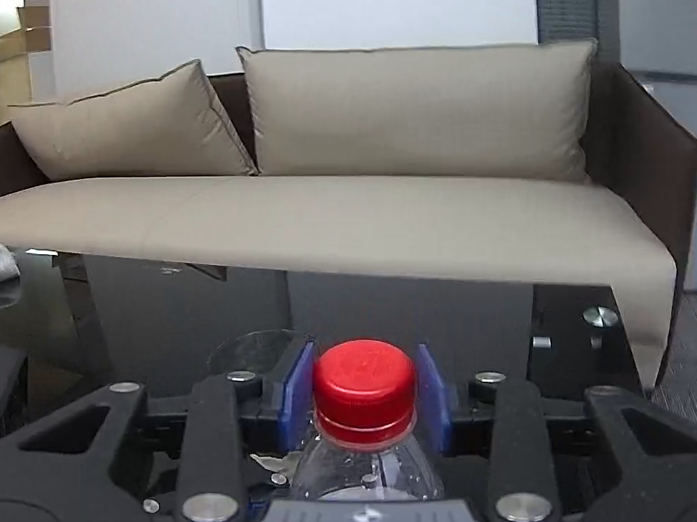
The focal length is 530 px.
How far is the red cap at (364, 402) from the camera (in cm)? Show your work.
Real span ~ 2.7 cm
Opposite edges: (364, 339), (364, 448)
Span in the image = 448 - 339 = 109 px
Distance = focal length * real span / span in the image = 530 * 2.7 / 109 = 13.1 cm
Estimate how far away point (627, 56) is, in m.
1.39
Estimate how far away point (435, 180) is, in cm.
132.9
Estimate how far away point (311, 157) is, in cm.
149.2
